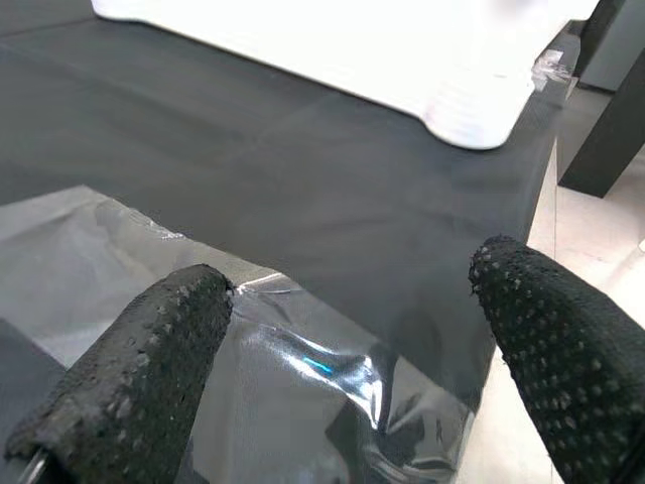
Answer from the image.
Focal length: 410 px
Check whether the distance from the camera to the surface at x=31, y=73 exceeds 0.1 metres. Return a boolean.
True
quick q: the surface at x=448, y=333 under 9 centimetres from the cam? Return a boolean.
False
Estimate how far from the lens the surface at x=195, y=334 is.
Approximately 8.0 centimetres.
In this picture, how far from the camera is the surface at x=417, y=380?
Approximately 15.1 centimetres.
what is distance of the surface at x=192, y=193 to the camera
Approximately 21.1 centimetres.
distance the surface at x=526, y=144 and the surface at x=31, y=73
Approximately 34.5 centimetres.
